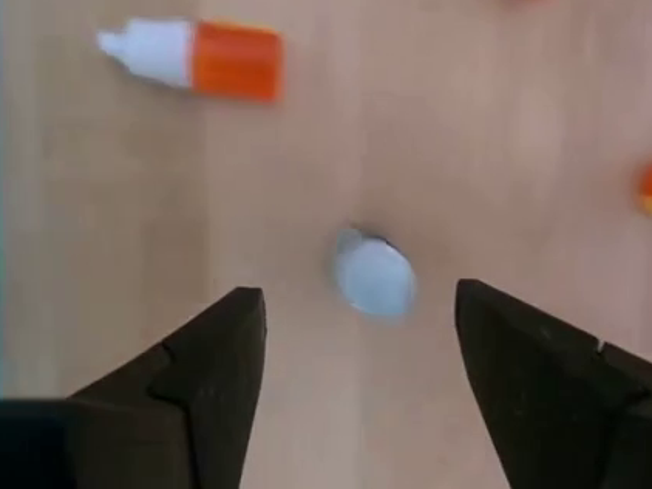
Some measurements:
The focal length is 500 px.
> Please tell me the depth of the orange bottle located at (207, 56) as seen from the camera.
About 12.7 cm.
> To center the orange bottle located at (207, 56) on the gripper's axis, what sideways and vertical motion is required?
Left 3.8 cm, up 4.9 cm.
